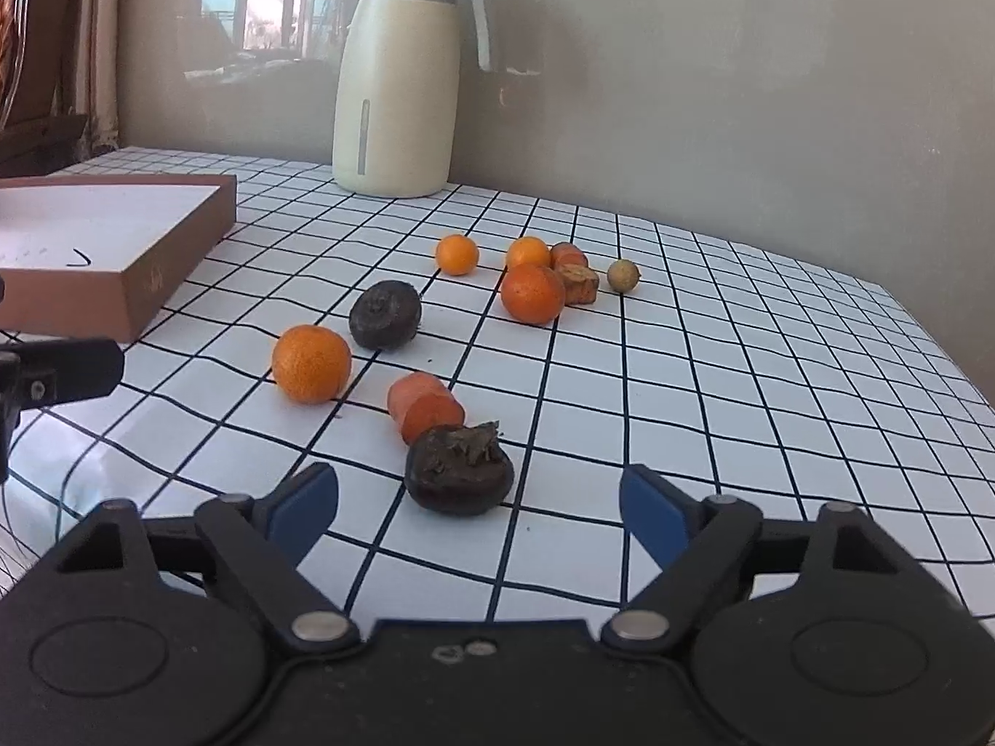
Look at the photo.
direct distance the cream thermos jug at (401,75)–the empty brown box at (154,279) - 0.329 m
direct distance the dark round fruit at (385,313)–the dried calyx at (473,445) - 0.117 m
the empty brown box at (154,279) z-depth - 0.298 m
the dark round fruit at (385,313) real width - 0.041 m
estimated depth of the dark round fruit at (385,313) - 0.300 m
